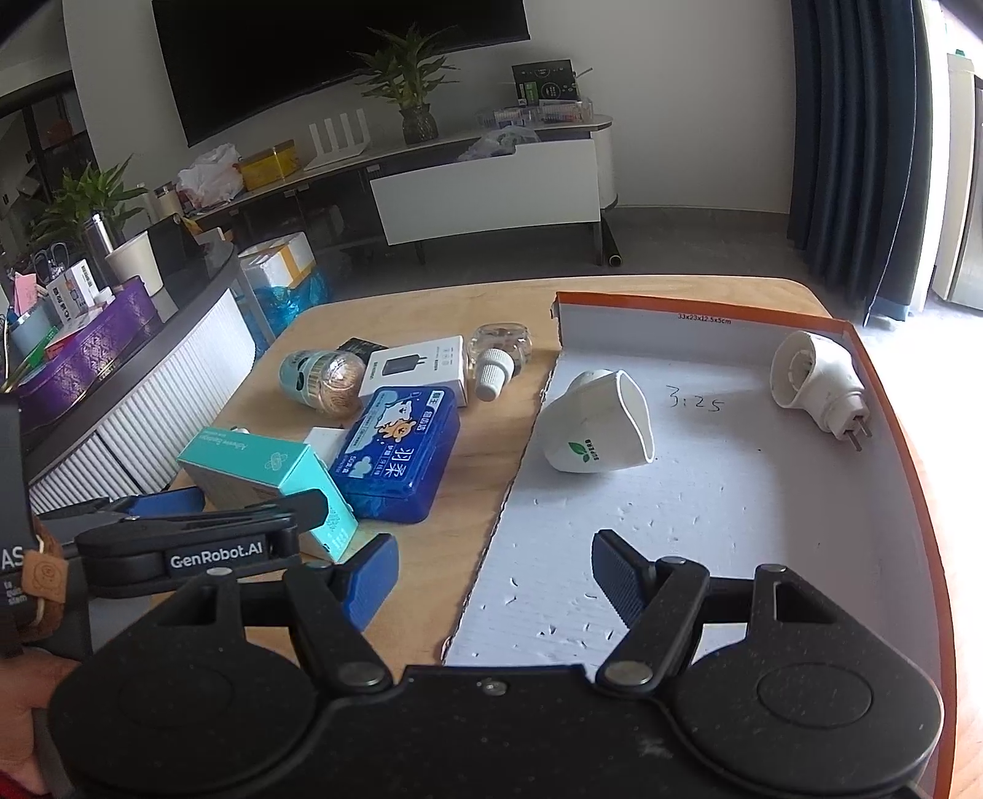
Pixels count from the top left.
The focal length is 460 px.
Input: Determine whether the blue packet is narrower than 4 centimeters. Return JSON.
Output: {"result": false}
Input: Could you work out the distance between the blue packet at (387, 470) and the teal bandage box at (240, 470)? (in centimetres) Return JSON.
Output: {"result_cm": 8.0}
Input: Can you tell how far the blue packet is from the camera? (in centimetres) Return JSON.
Output: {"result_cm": 24.3}
